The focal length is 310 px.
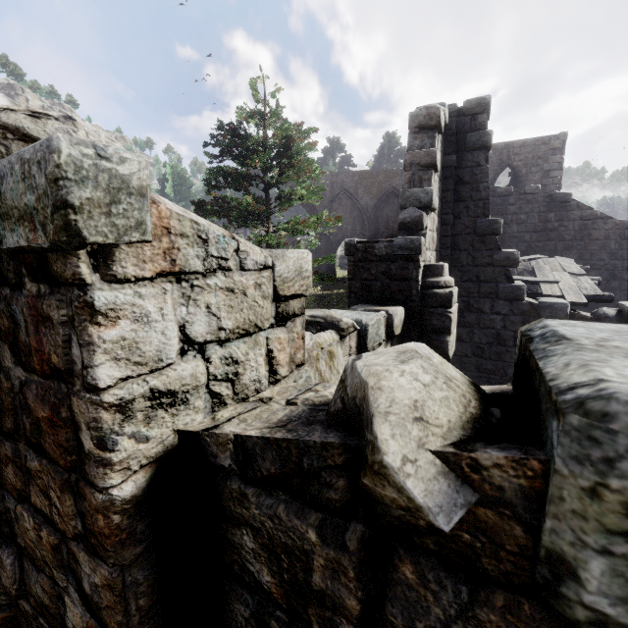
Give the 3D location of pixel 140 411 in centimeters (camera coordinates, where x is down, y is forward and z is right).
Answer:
(34, 111, -61)

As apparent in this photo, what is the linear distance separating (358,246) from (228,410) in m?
4.67

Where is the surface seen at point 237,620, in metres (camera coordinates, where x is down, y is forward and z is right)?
(1.22, 1.25, -0.30)

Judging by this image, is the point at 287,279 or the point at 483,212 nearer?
the point at 287,279

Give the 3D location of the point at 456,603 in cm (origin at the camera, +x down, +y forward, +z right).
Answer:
(73, 79, 36)

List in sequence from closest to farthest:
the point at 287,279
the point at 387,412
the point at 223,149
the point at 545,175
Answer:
the point at 387,412, the point at 287,279, the point at 223,149, the point at 545,175

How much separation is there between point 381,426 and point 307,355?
1.76m

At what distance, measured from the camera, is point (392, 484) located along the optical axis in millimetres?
729

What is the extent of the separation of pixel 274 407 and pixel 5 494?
1412 mm

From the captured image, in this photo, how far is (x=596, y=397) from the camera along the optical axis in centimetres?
57

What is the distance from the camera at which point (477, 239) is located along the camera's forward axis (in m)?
9.35

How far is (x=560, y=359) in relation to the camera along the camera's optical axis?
793 millimetres

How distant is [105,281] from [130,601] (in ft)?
3.82

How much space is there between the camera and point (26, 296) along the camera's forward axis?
108cm

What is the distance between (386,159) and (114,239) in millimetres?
55794

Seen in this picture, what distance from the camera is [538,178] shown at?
20094 mm

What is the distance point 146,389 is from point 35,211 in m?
0.64

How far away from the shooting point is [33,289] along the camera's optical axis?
3.43ft

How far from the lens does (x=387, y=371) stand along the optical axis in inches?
37.1

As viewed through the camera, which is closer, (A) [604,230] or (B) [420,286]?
(B) [420,286]

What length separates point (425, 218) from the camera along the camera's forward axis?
710cm

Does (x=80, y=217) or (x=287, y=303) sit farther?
(x=287, y=303)

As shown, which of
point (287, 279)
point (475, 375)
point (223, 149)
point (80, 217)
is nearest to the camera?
point (80, 217)
